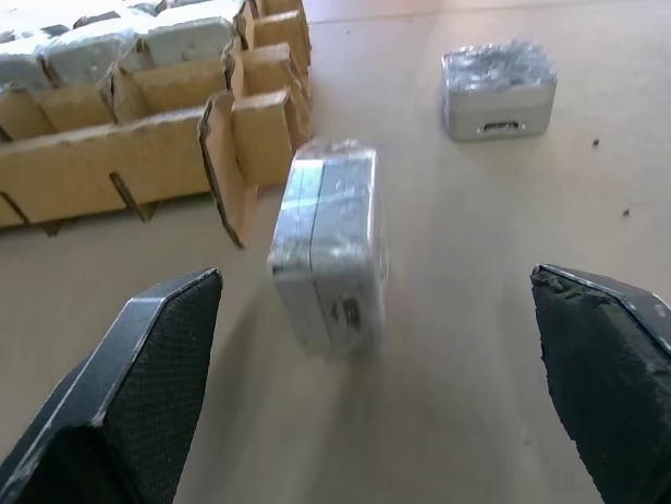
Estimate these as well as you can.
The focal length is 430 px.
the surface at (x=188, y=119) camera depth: 6in
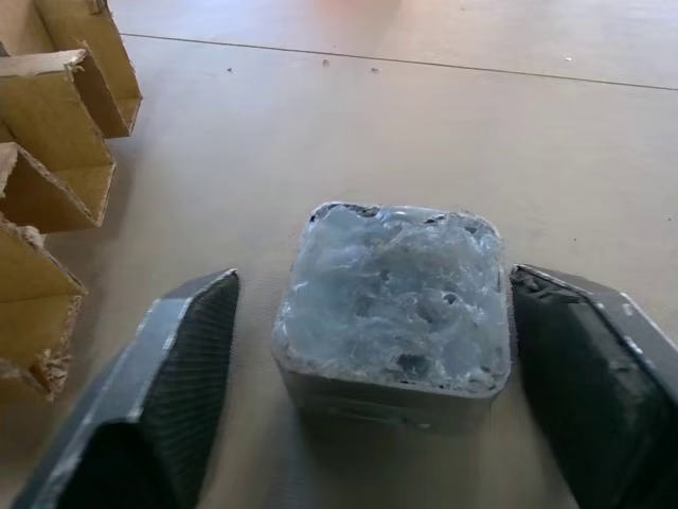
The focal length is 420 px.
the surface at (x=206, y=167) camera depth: 6in
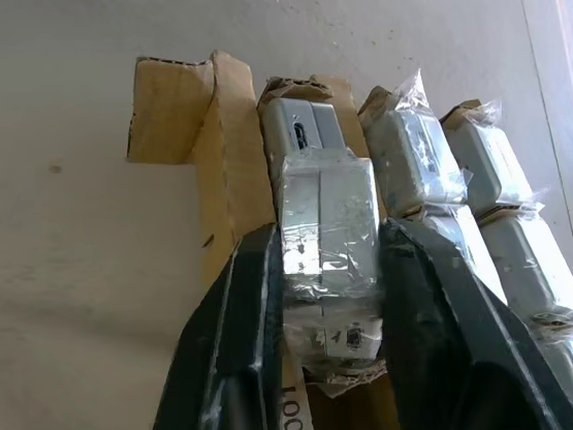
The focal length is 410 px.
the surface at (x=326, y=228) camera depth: 4in
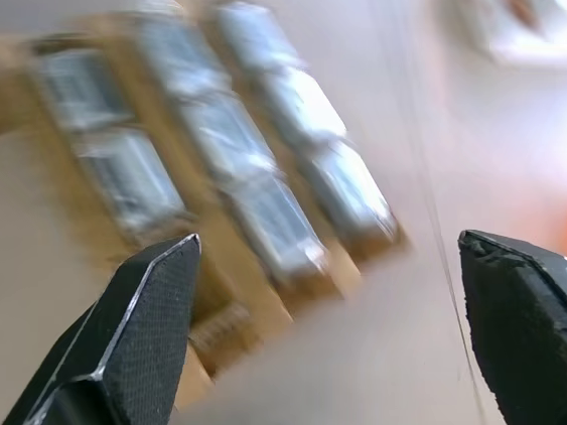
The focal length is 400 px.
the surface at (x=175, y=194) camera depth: 7in
